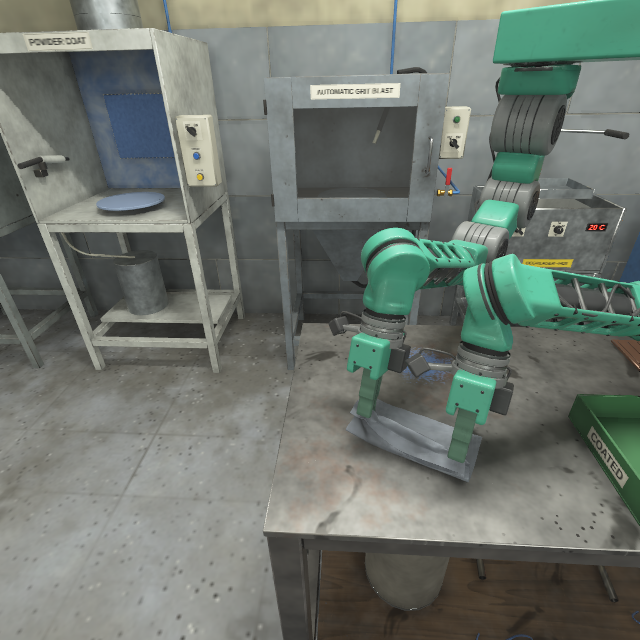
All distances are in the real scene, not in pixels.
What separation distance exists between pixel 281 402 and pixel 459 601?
3.708 feet

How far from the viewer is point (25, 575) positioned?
1.254 m

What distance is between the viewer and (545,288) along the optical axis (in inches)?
18.77

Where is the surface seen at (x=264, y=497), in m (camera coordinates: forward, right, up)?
(1.474, -0.209, -0.668)

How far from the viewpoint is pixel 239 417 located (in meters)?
1.829

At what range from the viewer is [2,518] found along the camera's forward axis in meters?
1.422

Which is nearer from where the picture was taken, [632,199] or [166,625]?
[166,625]

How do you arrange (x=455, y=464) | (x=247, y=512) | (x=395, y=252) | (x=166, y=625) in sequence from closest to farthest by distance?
(x=395, y=252) → (x=455, y=464) → (x=166, y=625) → (x=247, y=512)

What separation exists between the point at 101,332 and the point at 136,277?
380mm

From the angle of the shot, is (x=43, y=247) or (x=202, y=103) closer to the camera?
(x=202, y=103)

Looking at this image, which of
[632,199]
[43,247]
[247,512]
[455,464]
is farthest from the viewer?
[43,247]

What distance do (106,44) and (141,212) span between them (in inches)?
25.26

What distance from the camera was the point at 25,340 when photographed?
2080 millimetres

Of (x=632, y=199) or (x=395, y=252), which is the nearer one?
(x=395, y=252)

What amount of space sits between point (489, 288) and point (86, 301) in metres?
2.759

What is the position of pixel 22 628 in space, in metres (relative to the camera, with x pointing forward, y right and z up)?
(1.131, -0.859, -0.891)

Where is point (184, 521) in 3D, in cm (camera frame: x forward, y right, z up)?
(139.9, -48.4, -72.0)

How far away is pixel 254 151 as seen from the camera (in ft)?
6.949

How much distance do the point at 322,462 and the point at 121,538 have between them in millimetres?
1167

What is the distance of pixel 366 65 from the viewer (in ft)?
6.181

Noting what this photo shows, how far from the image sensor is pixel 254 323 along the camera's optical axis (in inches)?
100.07

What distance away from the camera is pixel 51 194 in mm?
1796

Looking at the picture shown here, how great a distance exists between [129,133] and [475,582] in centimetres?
237.7
